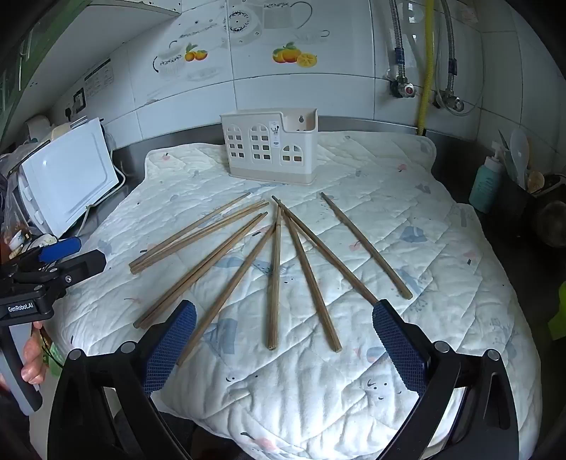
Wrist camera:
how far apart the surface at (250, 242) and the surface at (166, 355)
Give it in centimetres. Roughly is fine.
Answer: 22 cm
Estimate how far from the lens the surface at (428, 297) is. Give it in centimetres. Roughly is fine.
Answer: About 19 cm.
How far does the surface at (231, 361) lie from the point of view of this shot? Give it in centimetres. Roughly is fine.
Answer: The camera is 17 cm from the surface at (231, 361).
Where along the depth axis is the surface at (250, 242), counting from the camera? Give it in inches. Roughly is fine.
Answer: The depth is 11 in.
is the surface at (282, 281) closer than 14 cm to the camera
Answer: No
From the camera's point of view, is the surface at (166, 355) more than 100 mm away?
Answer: No
